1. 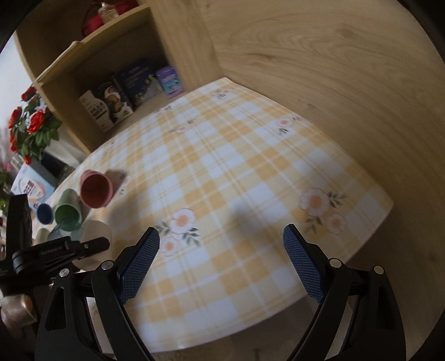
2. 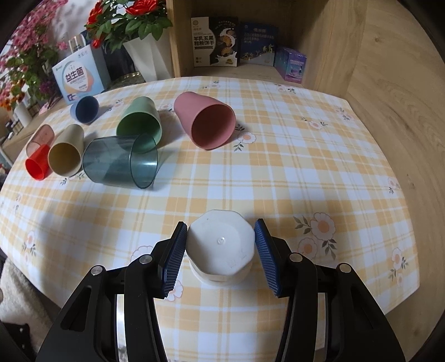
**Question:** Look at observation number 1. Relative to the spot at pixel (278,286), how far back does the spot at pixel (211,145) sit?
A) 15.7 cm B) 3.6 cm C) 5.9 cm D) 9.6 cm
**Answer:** A

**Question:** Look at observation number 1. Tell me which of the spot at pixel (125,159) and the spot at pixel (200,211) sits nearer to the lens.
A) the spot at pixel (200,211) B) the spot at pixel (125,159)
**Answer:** A

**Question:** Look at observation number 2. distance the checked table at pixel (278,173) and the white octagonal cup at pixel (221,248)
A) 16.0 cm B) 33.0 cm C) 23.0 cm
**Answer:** A

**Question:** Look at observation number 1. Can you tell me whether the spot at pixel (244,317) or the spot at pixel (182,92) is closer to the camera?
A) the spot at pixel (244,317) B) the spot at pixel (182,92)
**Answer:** A

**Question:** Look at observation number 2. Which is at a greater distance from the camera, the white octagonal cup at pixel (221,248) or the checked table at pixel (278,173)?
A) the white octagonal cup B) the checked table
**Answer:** B

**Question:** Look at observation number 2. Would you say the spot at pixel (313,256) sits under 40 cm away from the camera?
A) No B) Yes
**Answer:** B

